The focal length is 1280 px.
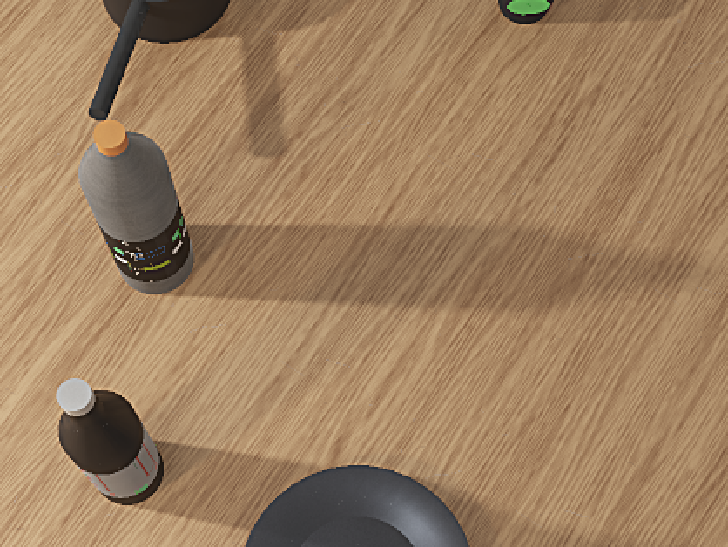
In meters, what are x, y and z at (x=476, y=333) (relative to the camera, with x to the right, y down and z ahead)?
(0.129, 0.069, 1.467)

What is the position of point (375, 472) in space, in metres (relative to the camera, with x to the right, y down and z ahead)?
(0.012, 0.217, 1.390)

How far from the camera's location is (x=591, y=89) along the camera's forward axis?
158.6 cm

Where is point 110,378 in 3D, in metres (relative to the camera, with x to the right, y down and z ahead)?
(-0.284, 0.118, 1.443)

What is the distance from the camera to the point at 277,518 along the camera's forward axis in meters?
1.37

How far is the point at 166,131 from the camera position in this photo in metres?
1.56

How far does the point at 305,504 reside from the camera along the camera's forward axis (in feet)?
4.53

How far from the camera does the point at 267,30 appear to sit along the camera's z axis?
63.42 inches

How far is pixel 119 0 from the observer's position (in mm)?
1533

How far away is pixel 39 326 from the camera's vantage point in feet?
4.80

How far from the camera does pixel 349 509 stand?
54.53 inches

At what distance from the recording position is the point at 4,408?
56.26 inches
